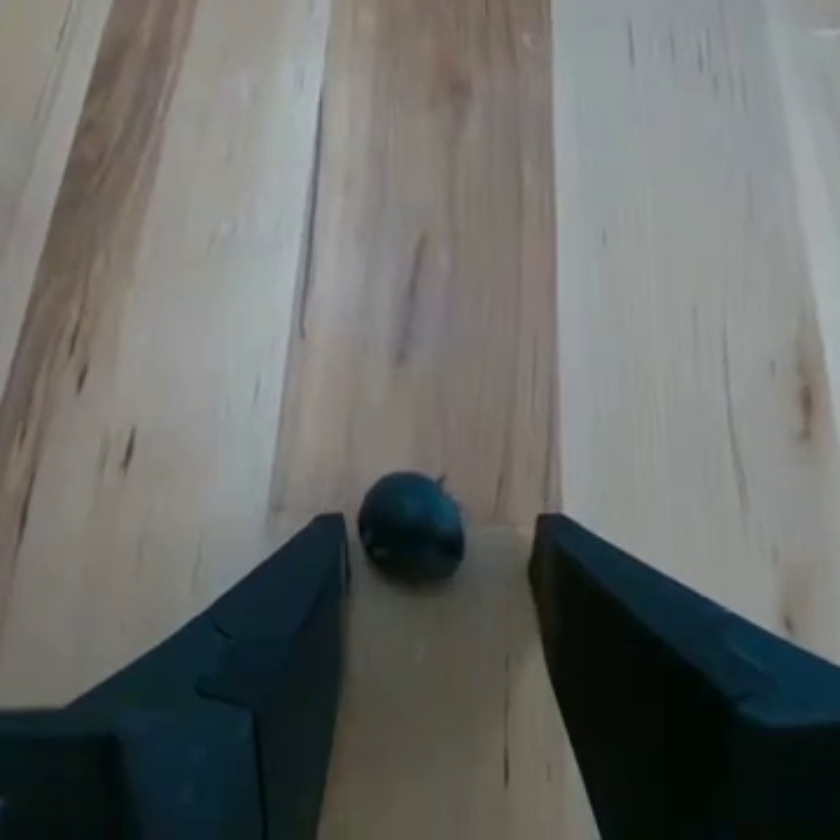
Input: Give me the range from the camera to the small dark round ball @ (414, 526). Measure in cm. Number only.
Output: 11
